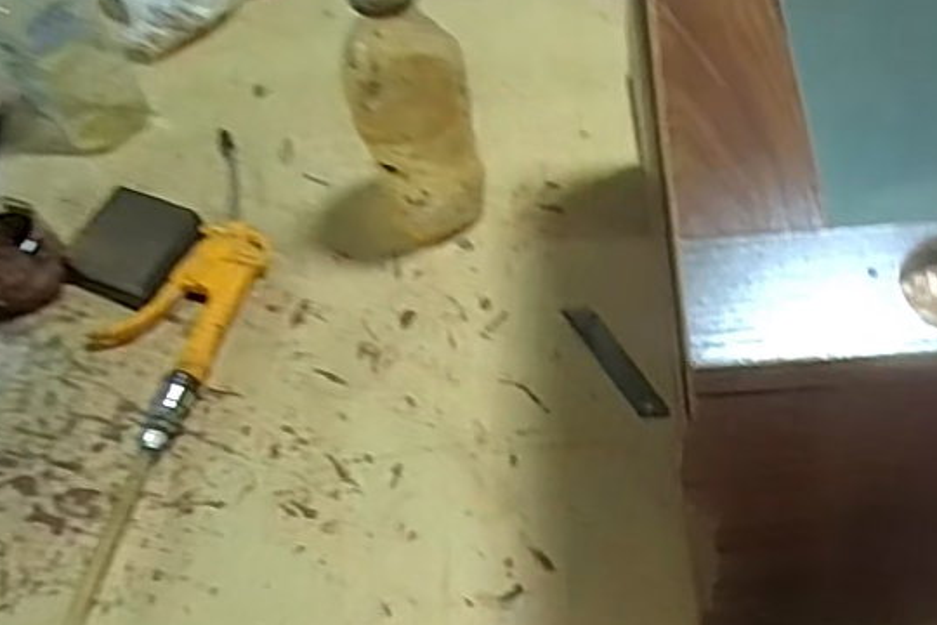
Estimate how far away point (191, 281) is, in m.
0.648
